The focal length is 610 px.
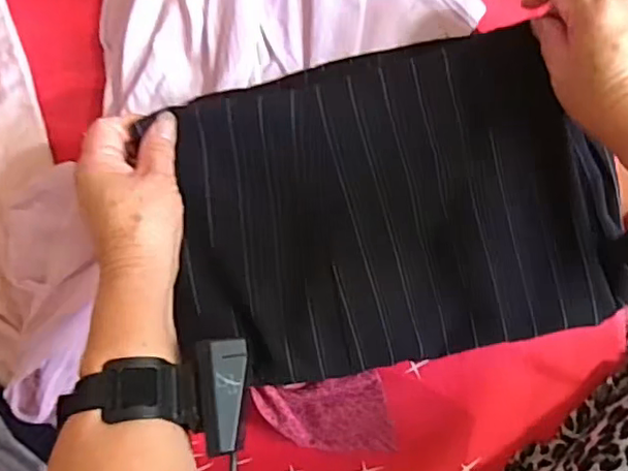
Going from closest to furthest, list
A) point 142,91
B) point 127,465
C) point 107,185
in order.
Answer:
point 127,465
point 107,185
point 142,91

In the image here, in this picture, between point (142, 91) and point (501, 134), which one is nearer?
point (501, 134)

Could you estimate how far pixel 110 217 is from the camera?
0.400 m

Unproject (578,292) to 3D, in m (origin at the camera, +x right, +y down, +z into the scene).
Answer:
(0.195, 0.042, 0.428)

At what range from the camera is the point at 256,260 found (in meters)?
0.440

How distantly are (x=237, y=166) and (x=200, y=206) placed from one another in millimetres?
39

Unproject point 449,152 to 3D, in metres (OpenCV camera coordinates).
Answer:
(0.097, -0.059, 0.425)

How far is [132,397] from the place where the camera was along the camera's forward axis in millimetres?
356

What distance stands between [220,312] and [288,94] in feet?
0.537

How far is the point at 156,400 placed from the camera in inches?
14.23

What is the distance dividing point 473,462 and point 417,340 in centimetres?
11.6

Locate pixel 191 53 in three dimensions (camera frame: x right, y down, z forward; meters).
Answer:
(-0.095, -0.143, 0.493)

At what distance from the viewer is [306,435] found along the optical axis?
48.8 cm

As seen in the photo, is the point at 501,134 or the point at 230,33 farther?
the point at 230,33

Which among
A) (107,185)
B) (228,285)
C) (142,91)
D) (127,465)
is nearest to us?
(127,465)

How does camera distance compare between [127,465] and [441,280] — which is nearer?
[127,465]

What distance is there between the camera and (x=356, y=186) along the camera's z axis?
423 mm

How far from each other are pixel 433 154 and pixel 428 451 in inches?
9.37

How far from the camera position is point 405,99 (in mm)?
420

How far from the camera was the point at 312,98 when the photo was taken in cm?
43.0

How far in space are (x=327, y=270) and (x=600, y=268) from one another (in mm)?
198

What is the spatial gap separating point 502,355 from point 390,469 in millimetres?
130

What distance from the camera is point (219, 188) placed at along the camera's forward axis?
17.63 inches
